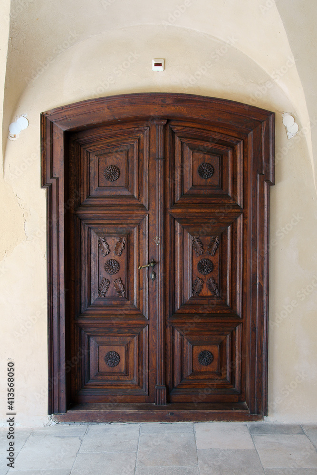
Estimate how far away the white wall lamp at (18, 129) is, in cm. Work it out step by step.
Endpoints: (26, 118), (7, 138)
True size ≈ 22.3 cm
Size in pixels = √((26 - 7)² + (138 - 118)²) = 28 px
Focal length ≈ 340 px
Depth = focal length · true size / size in pixels = 340 · 22.3 / 28 = 270.8 cm
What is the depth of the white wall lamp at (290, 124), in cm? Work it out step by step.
Endpoints: (284, 112), (292, 137)
True size ≈ 21.2 cm
Size in pixels = √((292 - 284)² + (137 - 112)²) = 26 px
Depth = focal length · true size / size in pixels = 340 · 21.2 / 26 = 277.2 cm
